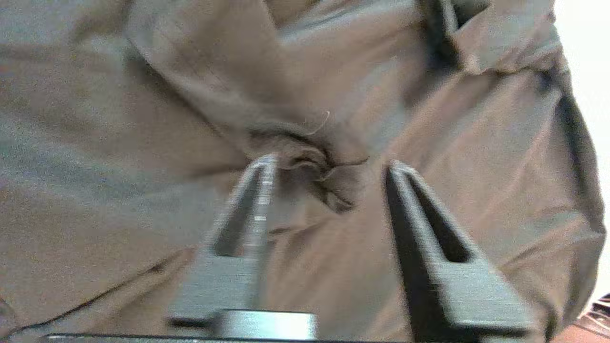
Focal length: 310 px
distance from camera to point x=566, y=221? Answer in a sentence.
It's about 314 mm away.

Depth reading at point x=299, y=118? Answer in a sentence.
That's 150 mm.

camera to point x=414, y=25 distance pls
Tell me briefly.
212 mm, roughly.

